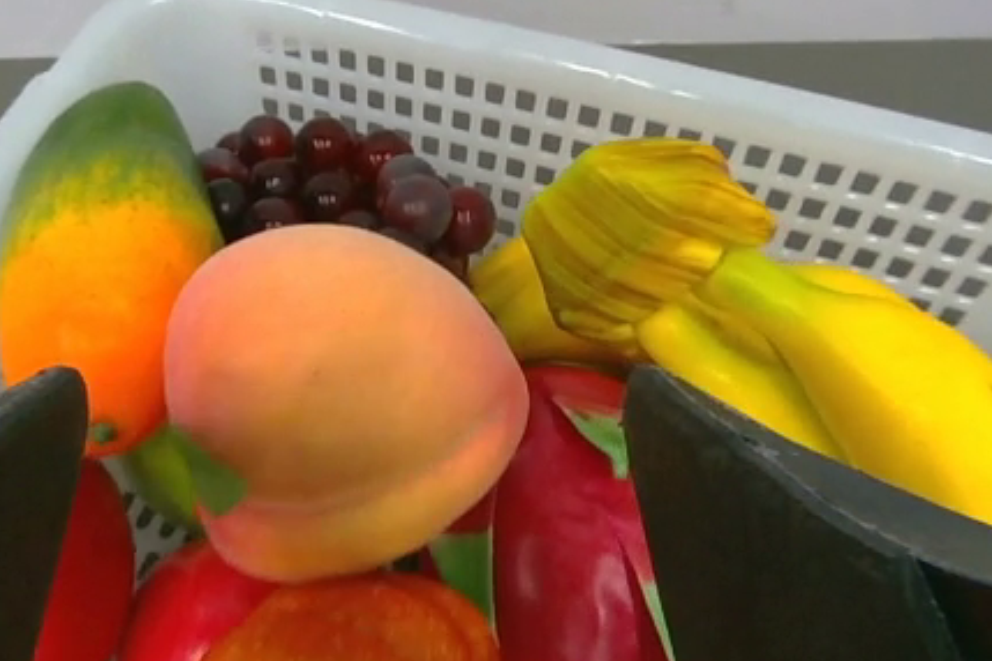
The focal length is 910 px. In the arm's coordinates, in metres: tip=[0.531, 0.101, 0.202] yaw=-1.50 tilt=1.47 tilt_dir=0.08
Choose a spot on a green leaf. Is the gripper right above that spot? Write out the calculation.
Green leaf: at (220, 488)
Going straight down, the gripper lands at: (367, 451)
Gap right in the image ≈ -0.028 m
Gap up in the image ≈ -0.004 m
Image right, in the arm's axes = (cos(yaw), sin(yaw)) = (cos(-1.50), sin(-1.50)) = (0.071, -0.997)
Image up, in the arm's axes = (-sin(yaw), cos(yaw)) = (0.997, 0.071)
Move = gap right × image right + gap up × image up = -0.028 × (0.071, -0.997) + (-0.004) × (0.997, 0.071) = (-0.006, 0.028) m
Goal = tip + move = (0.531, 0.101) + (-0.006, 0.028) = (0.525, 0.129) m
Distance to move = √((-0.006)² + 0.028²) = 0.029 m
Lined up (within 0.02 m)? 0.029 ≥ 0.02, so no
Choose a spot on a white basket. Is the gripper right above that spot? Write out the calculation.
White basket: at (990, 227)
Going straight down, the gripper lands at: (367, 451)
Gap right in the image ≈ 0.177 m
Gap up in the image ≈ 0.089 m
Image right, in the arm's axes = (cos(yaw), sin(yaw)) = (cos(-1.50), sin(-1.50)) = (0.071, -0.997)
Image up, in the arm's axes = (-sin(yaw), cos(yaw)) = (0.997, 0.071)
Move = gap right × image right + gap up × image up = 0.177 × (0.071, -0.997) + 0.089 × (0.997, 0.071) = (0.101, -0.170) m
Goal = tip + move = (0.531, 0.101) + (0.101, -0.170) = (0.632, -0.069) m
Distance to move = √(0.101² + (-0.170)²) = 0.198 m
Lined up (within 0.02 m)? 0.198 ≥ 0.02, so no
